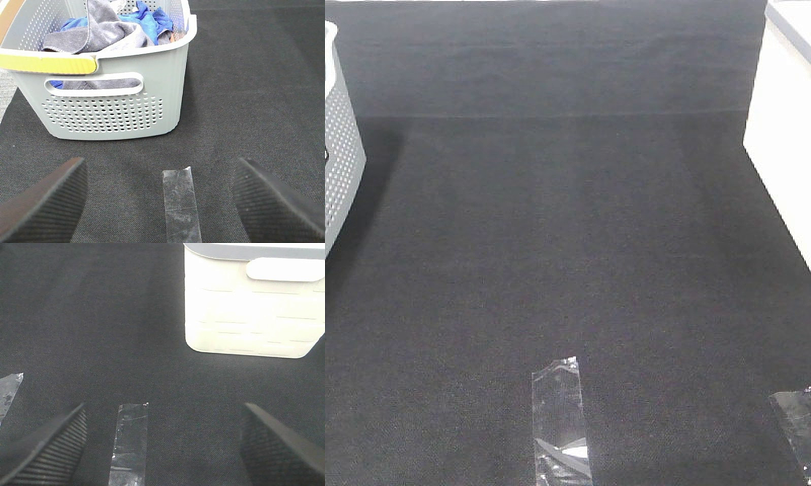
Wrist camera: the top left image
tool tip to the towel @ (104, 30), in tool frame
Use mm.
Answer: left: 94 mm, up: 47 mm, forward: 356 mm
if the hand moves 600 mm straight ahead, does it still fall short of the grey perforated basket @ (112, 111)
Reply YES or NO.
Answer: NO
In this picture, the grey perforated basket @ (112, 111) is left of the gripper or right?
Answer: left
